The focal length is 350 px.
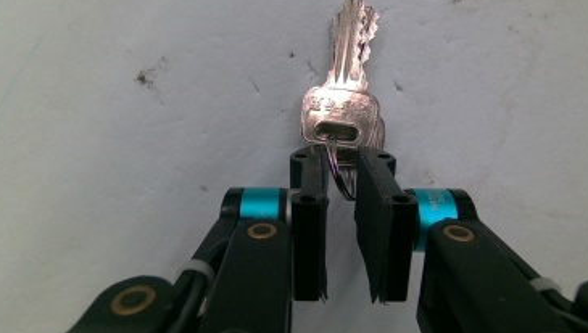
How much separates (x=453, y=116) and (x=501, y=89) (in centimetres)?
2.0

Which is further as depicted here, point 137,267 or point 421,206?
point 137,267

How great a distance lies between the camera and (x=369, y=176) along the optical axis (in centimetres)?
8.3

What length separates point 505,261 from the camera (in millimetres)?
60

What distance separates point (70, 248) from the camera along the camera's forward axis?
11.9 centimetres

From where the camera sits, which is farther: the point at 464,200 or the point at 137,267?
the point at 137,267

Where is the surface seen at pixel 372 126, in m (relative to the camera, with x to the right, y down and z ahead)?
(0.022, -0.011, 0.096)

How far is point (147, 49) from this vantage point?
4.82 inches

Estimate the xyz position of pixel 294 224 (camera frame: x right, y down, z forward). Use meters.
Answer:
(0.000, 0.012, 0.075)

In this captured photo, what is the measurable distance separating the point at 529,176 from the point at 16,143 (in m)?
0.175

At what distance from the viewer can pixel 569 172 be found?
0.380 feet

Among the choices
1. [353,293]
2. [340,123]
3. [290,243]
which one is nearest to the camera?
[290,243]

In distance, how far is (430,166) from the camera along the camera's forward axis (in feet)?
0.384

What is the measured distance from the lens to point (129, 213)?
119 millimetres

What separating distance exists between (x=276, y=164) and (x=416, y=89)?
0.180 ft

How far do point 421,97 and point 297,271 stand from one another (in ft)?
0.250

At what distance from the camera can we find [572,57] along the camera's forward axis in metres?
0.118

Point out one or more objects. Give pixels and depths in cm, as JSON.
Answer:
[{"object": "key", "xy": [343, 100], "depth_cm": 9.5}]
